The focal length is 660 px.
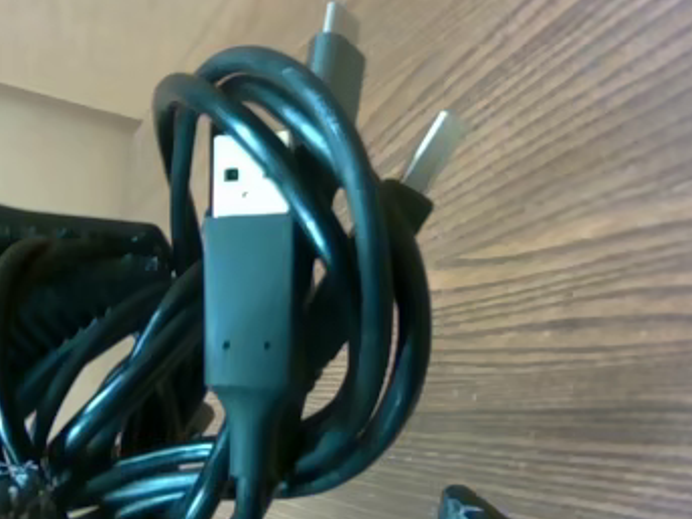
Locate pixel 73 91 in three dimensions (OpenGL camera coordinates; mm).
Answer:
(-379, 234, -872)

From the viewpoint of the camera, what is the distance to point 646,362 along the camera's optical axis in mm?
242

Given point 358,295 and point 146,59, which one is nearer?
point 358,295

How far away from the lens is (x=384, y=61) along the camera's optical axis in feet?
1.37

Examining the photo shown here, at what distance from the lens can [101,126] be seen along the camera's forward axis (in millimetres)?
976

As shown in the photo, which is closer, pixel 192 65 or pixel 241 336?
pixel 241 336

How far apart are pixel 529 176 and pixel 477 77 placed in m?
0.07

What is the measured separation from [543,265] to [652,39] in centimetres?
9.3

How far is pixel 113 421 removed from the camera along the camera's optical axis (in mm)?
122

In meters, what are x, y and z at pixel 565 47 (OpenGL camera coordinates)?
(0.091, 0.090, -0.297)

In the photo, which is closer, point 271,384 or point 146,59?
point 271,384

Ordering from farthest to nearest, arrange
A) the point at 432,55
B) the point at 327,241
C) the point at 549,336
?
the point at 432,55
the point at 549,336
the point at 327,241

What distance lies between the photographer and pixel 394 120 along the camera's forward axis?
1.307 ft

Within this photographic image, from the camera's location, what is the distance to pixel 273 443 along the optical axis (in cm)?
10.1

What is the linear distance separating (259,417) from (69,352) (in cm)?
6.9

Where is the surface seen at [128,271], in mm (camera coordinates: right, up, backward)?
(-50, -3, -145)

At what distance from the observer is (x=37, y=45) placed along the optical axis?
0.77m

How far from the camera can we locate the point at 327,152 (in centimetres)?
9.8

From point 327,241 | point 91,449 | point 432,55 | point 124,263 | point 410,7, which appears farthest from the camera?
point 410,7

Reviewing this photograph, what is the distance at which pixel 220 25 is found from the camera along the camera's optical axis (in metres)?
0.72

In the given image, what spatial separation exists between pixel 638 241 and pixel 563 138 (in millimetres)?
59

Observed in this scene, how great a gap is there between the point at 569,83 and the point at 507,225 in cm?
6.4

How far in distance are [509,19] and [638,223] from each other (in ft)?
0.42
